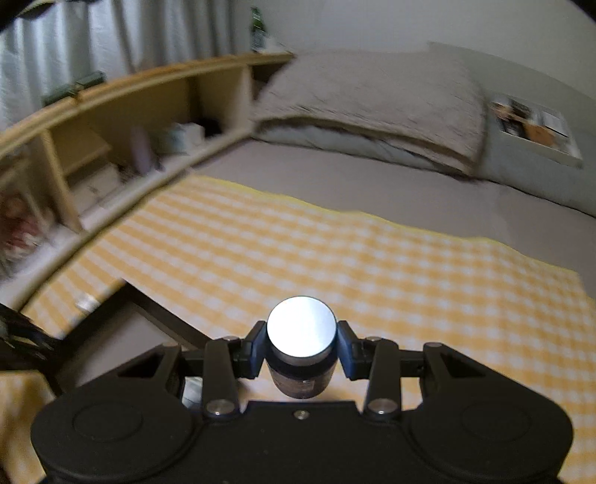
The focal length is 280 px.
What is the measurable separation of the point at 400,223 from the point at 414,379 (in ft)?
1.095

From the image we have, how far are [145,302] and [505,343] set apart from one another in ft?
1.602

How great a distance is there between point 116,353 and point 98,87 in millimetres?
533

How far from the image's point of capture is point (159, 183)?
0.641 meters

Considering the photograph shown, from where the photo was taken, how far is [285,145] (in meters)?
0.869

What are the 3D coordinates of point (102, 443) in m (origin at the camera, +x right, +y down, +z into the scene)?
(-0.040, 0.037, 0.034)

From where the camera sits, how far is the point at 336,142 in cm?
80.5

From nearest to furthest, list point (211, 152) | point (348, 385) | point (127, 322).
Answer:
point (348, 385) → point (127, 322) → point (211, 152)

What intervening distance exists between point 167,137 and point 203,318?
0.689 metres

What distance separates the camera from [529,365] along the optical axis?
26.0cm

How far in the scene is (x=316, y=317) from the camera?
0.128 meters

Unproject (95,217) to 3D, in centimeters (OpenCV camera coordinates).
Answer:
(-50.1, -9.9, 51.6)

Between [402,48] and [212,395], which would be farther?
[402,48]

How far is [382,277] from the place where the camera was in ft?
1.383

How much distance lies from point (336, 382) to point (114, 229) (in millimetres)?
548

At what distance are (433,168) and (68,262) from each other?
0.976 metres

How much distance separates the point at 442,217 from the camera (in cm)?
54.0

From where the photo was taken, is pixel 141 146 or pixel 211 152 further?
pixel 211 152

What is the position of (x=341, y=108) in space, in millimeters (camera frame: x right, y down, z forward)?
(108, -444, 722)

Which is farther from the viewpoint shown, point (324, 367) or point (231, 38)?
point (231, 38)

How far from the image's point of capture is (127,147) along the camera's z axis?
70.9 centimetres

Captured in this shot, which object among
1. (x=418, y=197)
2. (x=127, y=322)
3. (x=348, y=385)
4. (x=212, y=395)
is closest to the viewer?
(x=212, y=395)

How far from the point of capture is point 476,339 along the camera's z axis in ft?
1.012
